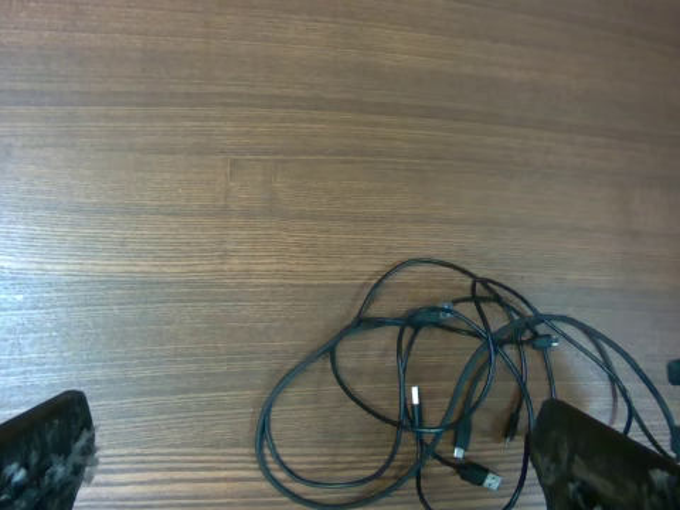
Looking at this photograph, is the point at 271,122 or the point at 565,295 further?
the point at 565,295

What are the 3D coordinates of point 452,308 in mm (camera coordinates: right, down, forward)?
(93, 44, 386)

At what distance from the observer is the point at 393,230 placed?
39.3 cm

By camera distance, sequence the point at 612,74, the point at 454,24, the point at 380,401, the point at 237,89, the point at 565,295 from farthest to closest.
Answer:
the point at 612,74
the point at 454,24
the point at 565,295
the point at 237,89
the point at 380,401

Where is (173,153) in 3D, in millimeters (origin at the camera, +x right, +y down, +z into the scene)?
(-134, -82, 364)

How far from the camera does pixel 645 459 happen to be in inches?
2.75

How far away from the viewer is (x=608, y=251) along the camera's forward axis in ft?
1.446

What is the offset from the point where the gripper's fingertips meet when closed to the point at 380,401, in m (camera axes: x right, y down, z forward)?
(0.036, 0.079, 0.261)

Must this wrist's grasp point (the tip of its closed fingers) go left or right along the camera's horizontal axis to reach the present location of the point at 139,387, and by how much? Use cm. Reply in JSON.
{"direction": "left", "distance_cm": 13.7}

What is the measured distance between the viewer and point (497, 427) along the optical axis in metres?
0.374

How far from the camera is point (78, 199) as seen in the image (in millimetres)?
338

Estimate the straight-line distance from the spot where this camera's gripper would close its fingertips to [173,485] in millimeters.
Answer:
270

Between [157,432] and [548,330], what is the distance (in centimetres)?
32.7

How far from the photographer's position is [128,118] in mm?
362

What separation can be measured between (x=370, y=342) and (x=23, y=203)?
28.3 centimetres

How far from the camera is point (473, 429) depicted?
369 mm

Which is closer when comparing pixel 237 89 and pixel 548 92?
pixel 237 89

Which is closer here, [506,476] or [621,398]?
[506,476]

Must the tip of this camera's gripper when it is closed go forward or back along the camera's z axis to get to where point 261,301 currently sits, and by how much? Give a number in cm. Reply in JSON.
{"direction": "forward", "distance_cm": 25.7}

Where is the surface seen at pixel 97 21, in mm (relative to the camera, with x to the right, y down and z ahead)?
(-205, -197, 375)

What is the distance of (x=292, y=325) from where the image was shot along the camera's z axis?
1.161 feet

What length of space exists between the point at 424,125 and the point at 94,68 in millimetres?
287

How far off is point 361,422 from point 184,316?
15.6cm

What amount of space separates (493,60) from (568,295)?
0.790ft

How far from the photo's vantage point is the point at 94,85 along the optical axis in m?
0.361

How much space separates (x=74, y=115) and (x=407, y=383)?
33.8 cm

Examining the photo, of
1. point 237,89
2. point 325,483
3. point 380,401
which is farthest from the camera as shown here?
point 237,89
